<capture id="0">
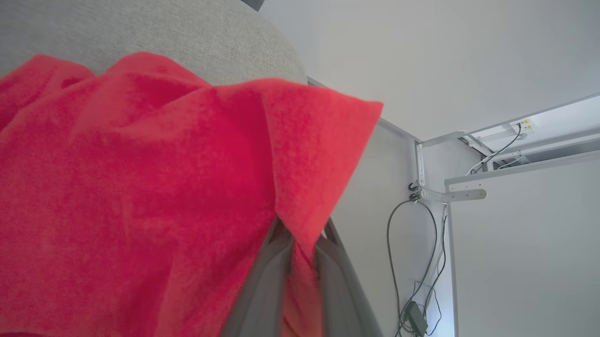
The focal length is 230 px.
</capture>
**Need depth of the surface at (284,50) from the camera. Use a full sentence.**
The surface at (284,50) appears at a camera distance of 33.4 cm.

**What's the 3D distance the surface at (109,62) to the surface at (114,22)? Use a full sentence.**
Measured point to point, the surface at (109,62) and the surface at (114,22) are 4.1 cm apart.

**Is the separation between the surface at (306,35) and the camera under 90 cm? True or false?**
True

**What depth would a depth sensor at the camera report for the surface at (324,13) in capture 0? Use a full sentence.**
From where the picture was taken, the surface at (324,13) in capture 0 is about 54.2 cm away.

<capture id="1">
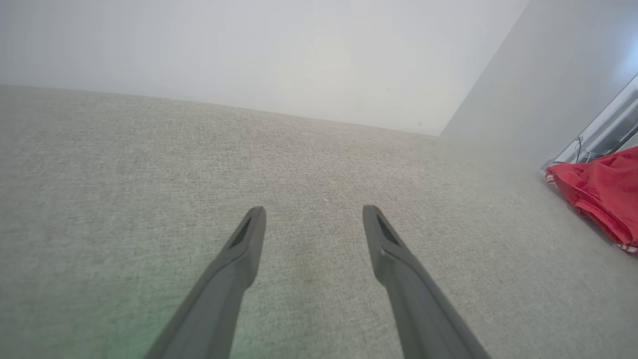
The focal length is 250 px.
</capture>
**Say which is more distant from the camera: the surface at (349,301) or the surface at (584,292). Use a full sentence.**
Given the surface at (349,301) and the surface at (584,292), the farther one from the lens is the surface at (584,292).

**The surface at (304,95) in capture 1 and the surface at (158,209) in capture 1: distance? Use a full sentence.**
The straight-line distance between the surface at (304,95) in capture 1 and the surface at (158,209) in capture 1 is 38.8 cm.

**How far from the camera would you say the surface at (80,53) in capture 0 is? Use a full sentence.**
As far as I can tell, the surface at (80,53) in capture 0 is 16.6 cm from the camera.

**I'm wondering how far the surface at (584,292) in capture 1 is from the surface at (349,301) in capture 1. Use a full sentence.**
The actual distance between the surface at (349,301) in capture 1 and the surface at (584,292) in capture 1 is close to 19.4 cm.

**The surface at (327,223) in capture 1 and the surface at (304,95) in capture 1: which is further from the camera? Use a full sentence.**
Between the surface at (327,223) in capture 1 and the surface at (304,95) in capture 1, the more distant from the lens is the surface at (304,95) in capture 1.

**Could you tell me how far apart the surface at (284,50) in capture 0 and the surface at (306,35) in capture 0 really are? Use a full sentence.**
As the crow flies, the surface at (284,50) in capture 0 to the surface at (306,35) in capture 0 is 32.2 cm.

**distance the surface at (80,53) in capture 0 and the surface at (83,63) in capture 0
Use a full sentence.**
As the crow flies, the surface at (80,53) in capture 0 to the surface at (83,63) in capture 0 is 0.9 cm.

